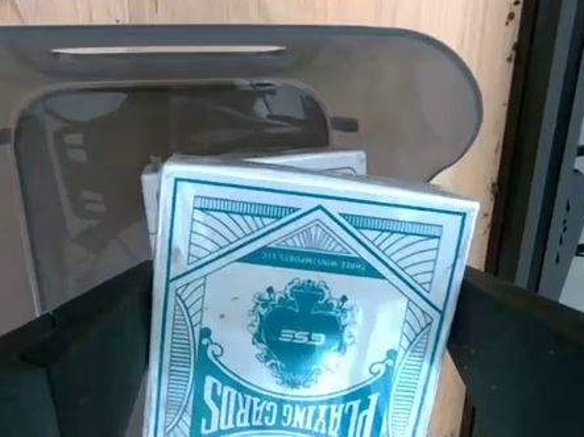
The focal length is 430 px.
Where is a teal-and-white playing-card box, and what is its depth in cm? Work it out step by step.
Location: (311, 259)
Endpoints: (153, 295), (450, 317)
Size in pixels = √((450 − 153)² + (317 − 295)²) = 298 px
Real size ≈ 6.2 cm
Distance = focal length × real size / size in pixels = 430 × 6.2 / 298 = 8.9 cm
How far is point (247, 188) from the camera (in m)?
0.084
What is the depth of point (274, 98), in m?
0.171
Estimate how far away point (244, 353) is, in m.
0.089
